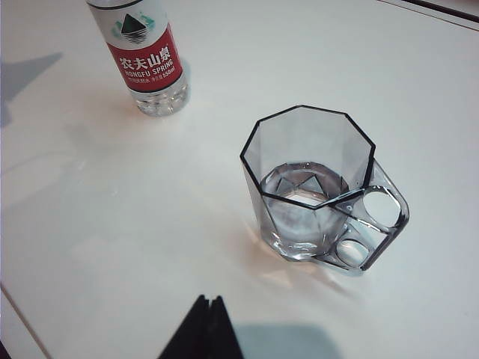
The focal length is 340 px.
**fingertips to the mug at 318,188 under 50 cm? Reply YES or NO.**
YES

